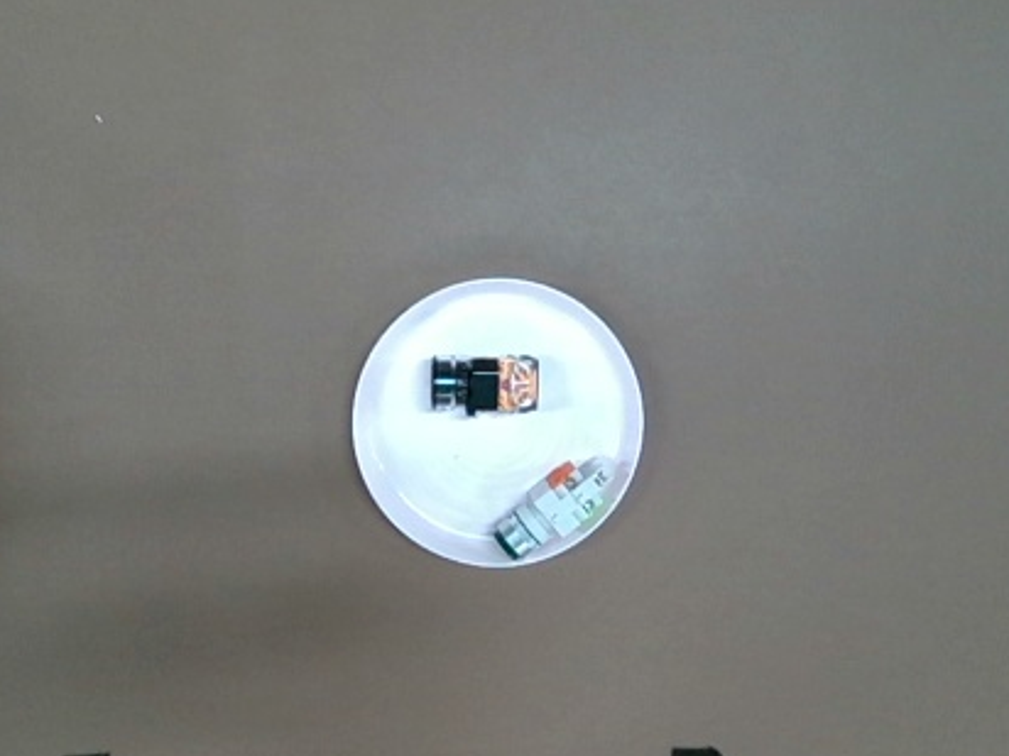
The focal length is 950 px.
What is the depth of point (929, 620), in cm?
63.3
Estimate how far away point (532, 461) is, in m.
0.619
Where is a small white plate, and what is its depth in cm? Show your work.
Pixel: (444, 475)
Edge pixels: (353, 423), (642, 423)
Size in the image = 642 - 353 = 289 px
True size ≈ 18.5 cm
Distance = focal length * true size / size in the image = 950 * 18.5 / 289 = 60.8 cm
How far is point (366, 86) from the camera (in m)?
0.591
